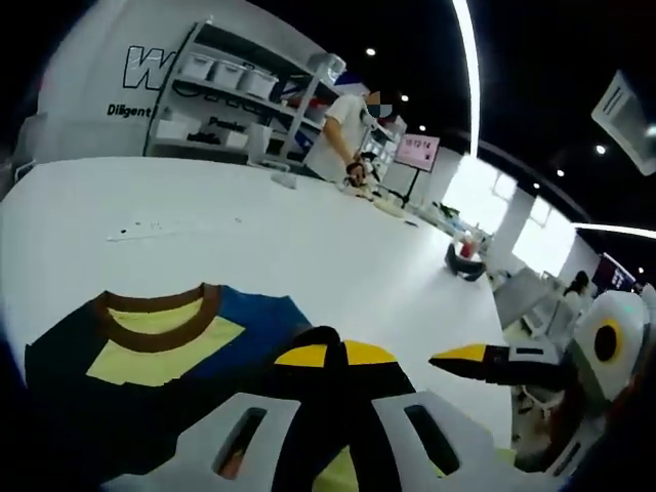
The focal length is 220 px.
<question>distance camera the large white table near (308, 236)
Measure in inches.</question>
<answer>18.2in</answer>
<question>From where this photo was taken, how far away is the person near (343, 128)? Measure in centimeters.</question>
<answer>131.6cm</answer>
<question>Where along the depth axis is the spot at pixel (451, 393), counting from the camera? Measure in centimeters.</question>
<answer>19.2cm</answer>
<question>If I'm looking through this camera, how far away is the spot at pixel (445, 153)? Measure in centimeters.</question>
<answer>493.3cm</answer>
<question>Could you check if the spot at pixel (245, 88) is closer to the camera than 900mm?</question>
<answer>no</answer>
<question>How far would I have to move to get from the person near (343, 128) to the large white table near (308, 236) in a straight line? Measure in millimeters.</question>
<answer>1155mm</answer>
